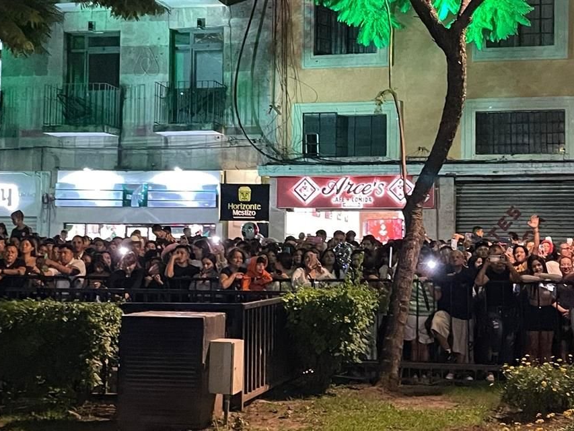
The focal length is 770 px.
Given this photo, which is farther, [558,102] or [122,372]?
[558,102]

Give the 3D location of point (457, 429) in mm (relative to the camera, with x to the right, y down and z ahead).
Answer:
(1548, 1941, 6967)

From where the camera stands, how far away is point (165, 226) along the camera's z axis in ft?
62.6

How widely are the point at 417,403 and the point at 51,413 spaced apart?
148 inches

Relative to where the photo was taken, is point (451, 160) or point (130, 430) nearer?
point (130, 430)

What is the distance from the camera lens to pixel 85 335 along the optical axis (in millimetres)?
7338

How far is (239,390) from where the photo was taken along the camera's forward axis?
279 inches

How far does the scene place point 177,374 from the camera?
6786mm

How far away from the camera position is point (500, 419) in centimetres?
731

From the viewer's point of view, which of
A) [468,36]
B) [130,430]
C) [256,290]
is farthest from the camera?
[468,36]

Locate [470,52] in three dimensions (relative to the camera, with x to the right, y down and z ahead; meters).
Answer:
(4.35, -3.87, 18.23)

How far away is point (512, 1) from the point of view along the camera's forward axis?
461 inches

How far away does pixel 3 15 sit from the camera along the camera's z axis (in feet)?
27.5

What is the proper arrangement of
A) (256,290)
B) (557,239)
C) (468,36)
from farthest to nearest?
(557,239) > (468,36) > (256,290)

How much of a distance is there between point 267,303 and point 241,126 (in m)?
11.3

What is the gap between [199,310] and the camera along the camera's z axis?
7.54m

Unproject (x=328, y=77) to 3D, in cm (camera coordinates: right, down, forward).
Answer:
(100, -335, 1877)

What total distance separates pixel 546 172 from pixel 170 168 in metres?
8.98

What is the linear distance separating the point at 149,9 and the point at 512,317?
19.7ft

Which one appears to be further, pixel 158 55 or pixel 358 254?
pixel 158 55

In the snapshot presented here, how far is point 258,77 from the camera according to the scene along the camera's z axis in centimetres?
1909

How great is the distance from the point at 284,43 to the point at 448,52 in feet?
34.2

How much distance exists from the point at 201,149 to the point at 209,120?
0.77 meters
